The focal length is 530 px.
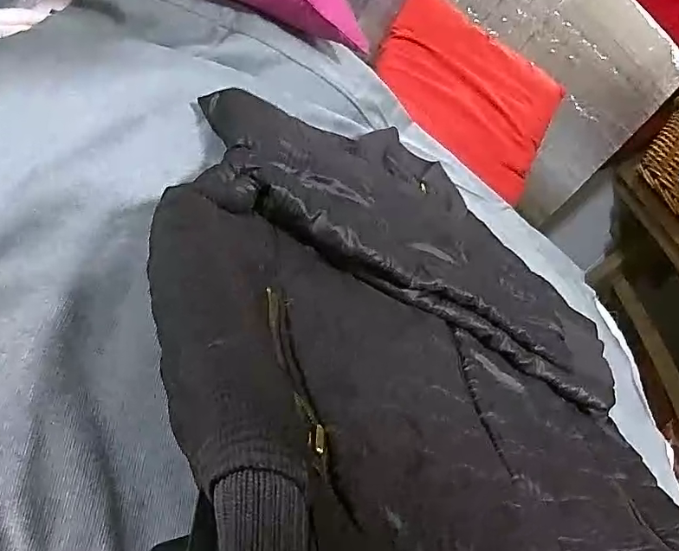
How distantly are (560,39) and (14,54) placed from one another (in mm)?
1042

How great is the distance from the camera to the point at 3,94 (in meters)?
0.337

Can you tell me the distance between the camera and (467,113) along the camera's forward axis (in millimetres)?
980

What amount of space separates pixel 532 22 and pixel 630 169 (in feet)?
1.325

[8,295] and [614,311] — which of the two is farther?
[614,311]

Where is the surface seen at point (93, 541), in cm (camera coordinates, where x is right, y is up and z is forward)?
(-10.0, -10.9, 18.4)

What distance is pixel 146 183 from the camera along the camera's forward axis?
34.2 cm

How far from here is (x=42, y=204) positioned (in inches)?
10.83

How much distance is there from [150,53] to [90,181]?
0.937 feet

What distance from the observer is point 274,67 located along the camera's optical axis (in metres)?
0.642

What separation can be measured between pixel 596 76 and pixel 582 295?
0.523 meters

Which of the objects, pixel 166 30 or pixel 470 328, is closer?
pixel 470 328

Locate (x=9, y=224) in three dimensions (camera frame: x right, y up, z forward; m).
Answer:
(-0.177, 0.034, 0.251)

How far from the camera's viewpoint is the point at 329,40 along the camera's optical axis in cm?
73.1

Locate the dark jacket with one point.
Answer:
[397, 336]

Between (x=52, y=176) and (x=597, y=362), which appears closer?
(x=52, y=176)

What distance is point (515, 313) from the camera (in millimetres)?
446

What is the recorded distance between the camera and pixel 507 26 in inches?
40.32
